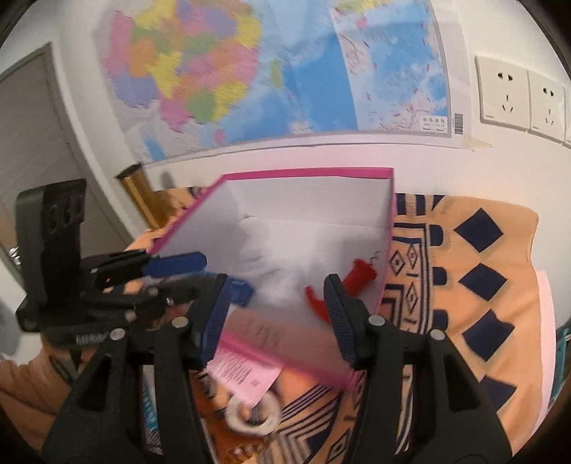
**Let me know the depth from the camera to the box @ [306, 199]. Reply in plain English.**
34.3 centimetres, roughly.

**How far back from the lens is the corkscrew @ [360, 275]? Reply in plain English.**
Maybe 24.0 centimetres.

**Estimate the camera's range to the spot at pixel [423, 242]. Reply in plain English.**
The depth is 26.9 centimetres.

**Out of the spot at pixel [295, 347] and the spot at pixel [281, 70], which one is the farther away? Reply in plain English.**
The more distant is the spot at pixel [281, 70].

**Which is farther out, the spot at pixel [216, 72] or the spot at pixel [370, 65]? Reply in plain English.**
The spot at pixel [216, 72] is further.

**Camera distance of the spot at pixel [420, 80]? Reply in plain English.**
The spot at pixel [420, 80] sits about 18.0 centimetres away.

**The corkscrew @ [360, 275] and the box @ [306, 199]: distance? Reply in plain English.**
It comes to 15.1 centimetres.

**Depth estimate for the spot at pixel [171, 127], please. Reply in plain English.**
The camera is 46.6 centimetres from the spot at pixel [171, 127].

